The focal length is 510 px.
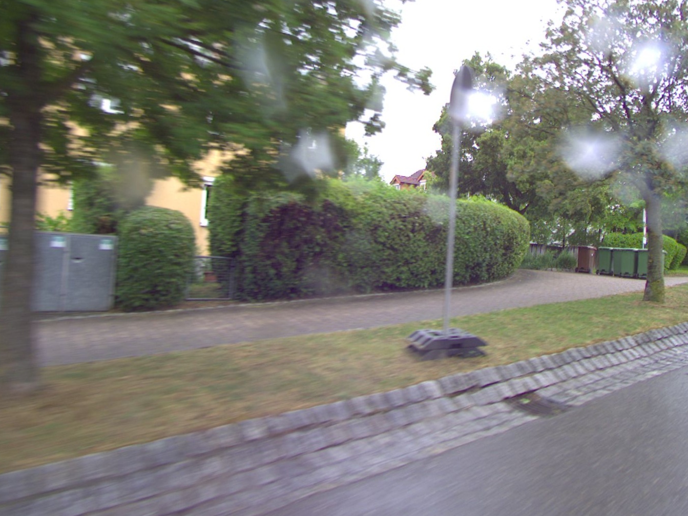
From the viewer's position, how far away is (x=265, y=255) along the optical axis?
9642mm

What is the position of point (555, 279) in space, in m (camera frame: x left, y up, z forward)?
(-6.30, -0.61, 14.75)

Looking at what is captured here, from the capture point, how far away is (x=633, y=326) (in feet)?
22.5

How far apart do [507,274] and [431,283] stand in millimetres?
3817

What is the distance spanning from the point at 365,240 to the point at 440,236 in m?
2.35

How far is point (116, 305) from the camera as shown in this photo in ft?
28.5

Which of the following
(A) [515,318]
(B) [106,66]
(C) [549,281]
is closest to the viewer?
(B) [106,66]

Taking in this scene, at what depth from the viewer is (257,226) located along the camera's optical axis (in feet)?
30.7

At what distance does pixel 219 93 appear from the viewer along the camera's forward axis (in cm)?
378

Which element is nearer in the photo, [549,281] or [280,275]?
[280,275]

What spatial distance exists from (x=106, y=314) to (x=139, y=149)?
344 cm

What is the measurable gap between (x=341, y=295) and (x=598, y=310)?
4943 mm

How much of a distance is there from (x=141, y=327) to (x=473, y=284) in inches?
334

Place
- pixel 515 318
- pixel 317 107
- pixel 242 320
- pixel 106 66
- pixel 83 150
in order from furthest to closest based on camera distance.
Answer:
1. pixel 242 320
2. pixel 515 318
3. pixel 83 150
4. pixel 317 107
5. pixel 106 66

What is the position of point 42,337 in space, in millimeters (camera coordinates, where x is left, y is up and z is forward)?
(3826, -975, 6871)

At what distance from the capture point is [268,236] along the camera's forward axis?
970cm

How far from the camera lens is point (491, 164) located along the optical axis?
20911 mm

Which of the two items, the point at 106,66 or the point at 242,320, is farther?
the point at 242,320

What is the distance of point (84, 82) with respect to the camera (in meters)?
4.47

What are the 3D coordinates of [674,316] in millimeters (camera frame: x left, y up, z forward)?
(-5161, -887, 7598)

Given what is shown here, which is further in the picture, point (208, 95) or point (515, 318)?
point (515, 318)

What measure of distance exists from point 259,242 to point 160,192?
7.06 metres

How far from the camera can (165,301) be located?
9036 mm
